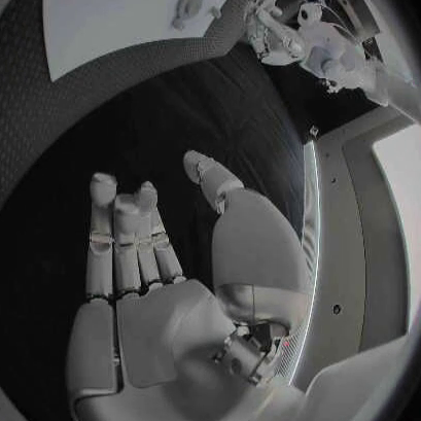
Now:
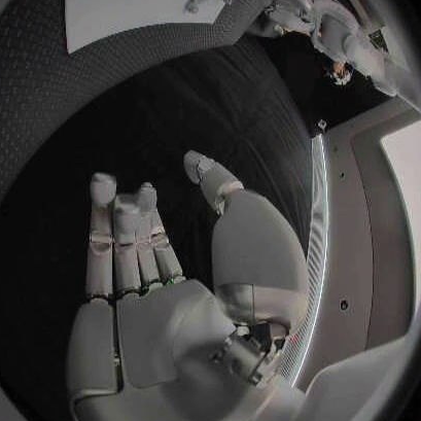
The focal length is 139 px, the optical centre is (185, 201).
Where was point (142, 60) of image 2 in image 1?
[131, 77]
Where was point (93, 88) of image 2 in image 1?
[81, 107]
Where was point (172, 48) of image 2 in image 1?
[161, 63]
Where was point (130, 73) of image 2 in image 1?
[118, 90]
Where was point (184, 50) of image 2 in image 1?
[174, 64]
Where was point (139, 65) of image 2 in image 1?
[128, 82]
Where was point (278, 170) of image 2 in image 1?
[269, 178]
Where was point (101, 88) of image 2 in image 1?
[90, 107]
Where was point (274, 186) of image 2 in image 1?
[265, 195]
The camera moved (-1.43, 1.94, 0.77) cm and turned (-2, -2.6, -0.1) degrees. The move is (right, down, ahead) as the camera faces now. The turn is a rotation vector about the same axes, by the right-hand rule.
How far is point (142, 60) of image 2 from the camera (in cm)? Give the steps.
Same point in image 1: (131, 77)
Lens distortion: too large to triangulate
Depth by eye ≈ 23.1 cm
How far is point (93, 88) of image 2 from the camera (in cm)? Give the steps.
Same point in image 1: (81, 107)
Lens distortion: too large to triangulate
Depth by eye ≈ 18.1 cm
